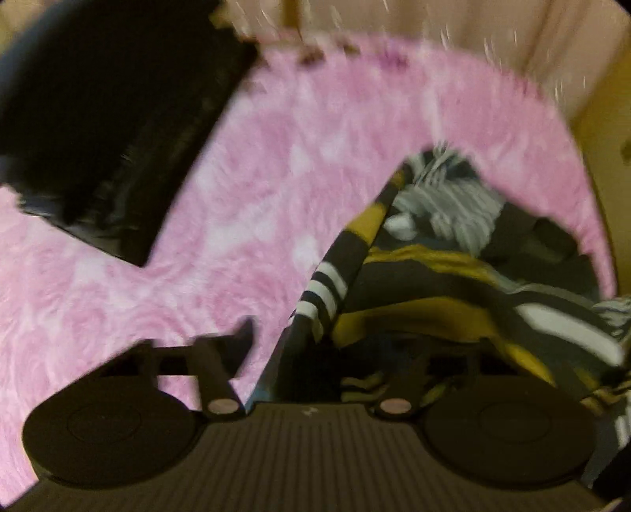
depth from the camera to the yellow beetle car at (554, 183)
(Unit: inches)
I can't see the yellow beetle car here.
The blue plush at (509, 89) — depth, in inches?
I don't see the blue plush anywhere in the frame.
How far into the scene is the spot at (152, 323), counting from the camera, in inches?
Around 9.5 inches.
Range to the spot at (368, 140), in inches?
Around 11.3 inches.
